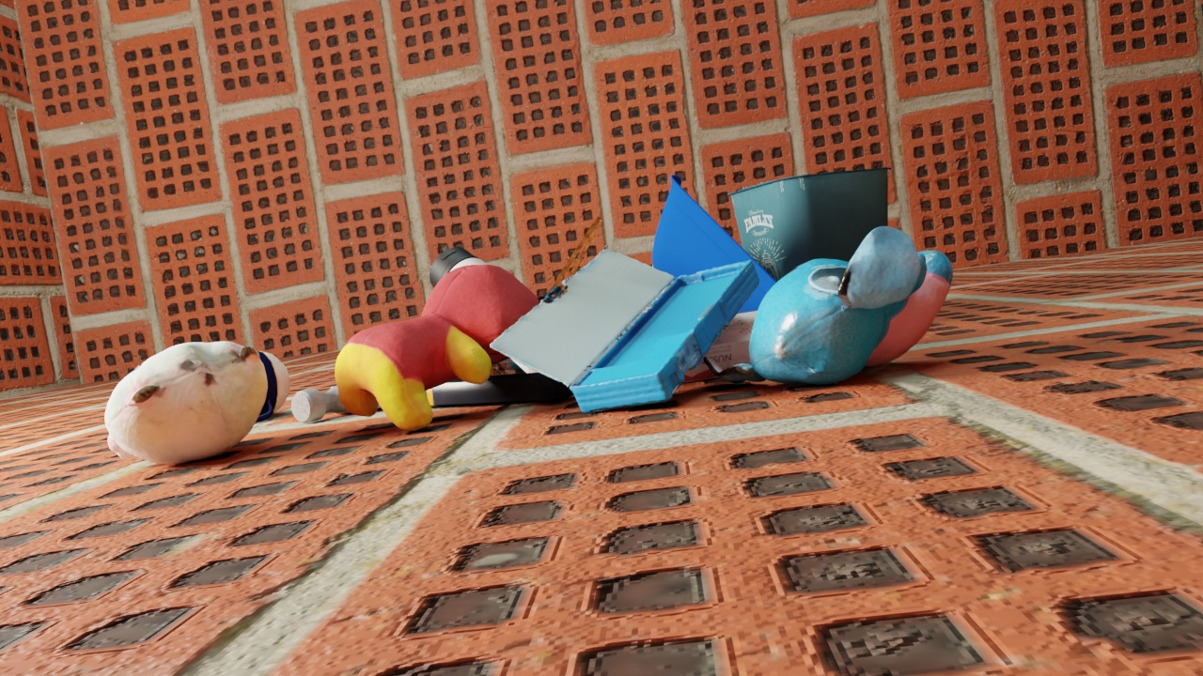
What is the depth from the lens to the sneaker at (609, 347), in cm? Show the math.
Edges: (520, 367), (679, 283)
True span parallel to the image plane ≈ 22.6 cm
Span in the image = √((679 - 520)² + (367 - 283)²) = 180 px
Focal length ≈ 860 px
Distance from the camera = focal length × true span / span in the image = 860 × 22.6 / 180 = 108.0 cm
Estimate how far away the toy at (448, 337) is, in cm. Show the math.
Edges: (348, 411), (518, 280)
True span parallel to the image plane ≈ 20.6 cm
Span in the image = √((518 - 348)² + (411 - 280)²) = 215 px
Distance from the camera = focal length × true span / span in the image = 860 × 20.6 / 215 = 82.4 cm
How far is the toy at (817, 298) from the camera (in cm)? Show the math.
Edges: (710, 376), (948, 260)
True span parallel to the image plane ≈ 22.3 cm
Span in the image = √((948 - 710)² + (376 - 260)²) = 265 px
Distance from the camera = focal length × true span / span in the image = 860 × 22.3 / 265 = 72.4 cm
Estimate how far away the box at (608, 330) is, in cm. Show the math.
Edges: (491, 347), (758, 276)
True span parallel to the image plane ≈ 25.8 cm
Span in the image = √((758 - 491)² + (347 - 276)²) = 276 px
Distance from the camera = focal length × true span / span in the image = 860 × 25.8 / 276 = 80.4 cm
